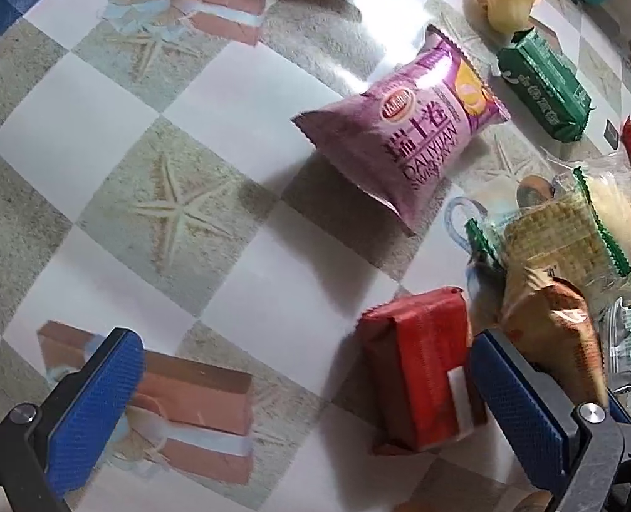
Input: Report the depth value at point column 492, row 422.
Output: Point column 492, row 422 sits about 177 millimetres away.
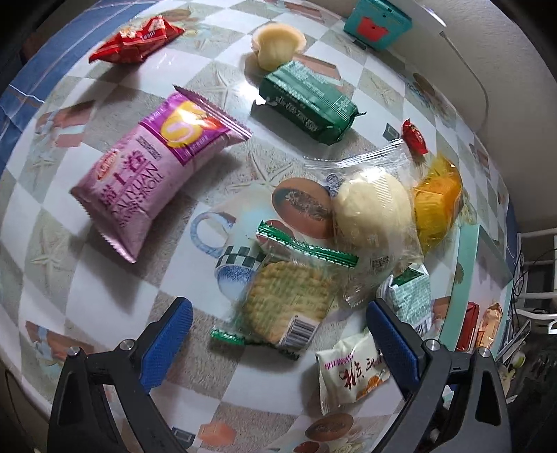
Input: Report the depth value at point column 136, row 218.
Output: Point column 136, row 218 sits about 91 millimetres away.
